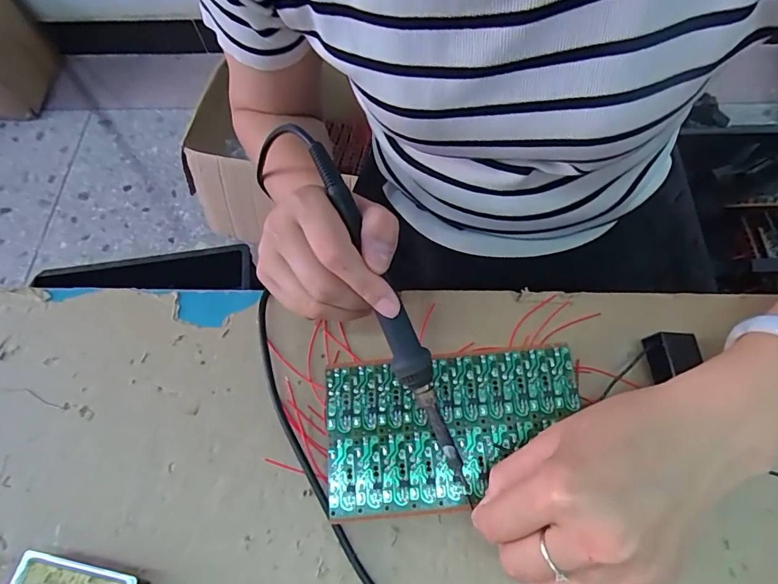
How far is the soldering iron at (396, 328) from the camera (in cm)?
26.3
